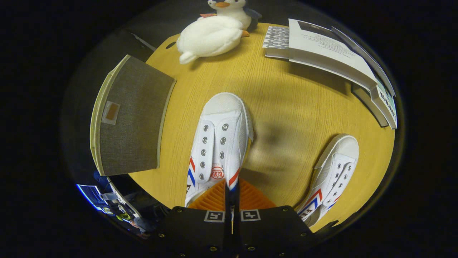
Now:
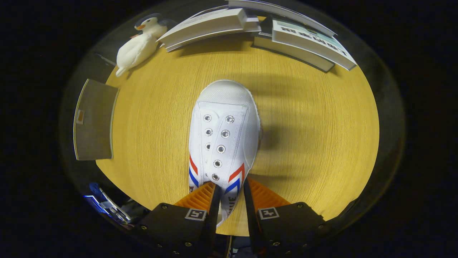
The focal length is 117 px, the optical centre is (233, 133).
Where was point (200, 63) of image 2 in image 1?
[318, 96]
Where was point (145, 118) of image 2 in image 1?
hidden
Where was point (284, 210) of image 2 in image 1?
on the gripper
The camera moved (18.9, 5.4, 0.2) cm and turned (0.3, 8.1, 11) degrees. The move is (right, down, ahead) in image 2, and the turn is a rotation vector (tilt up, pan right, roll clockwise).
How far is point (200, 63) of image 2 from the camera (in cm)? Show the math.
Match in image 1: (318, 96)
Lens distortion: too large to triangulate
Depth ~ 19.3 cm
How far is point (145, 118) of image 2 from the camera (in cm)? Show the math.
Match in image 1: hidden, so can't triangulate
Depth ~ 20.6 cm
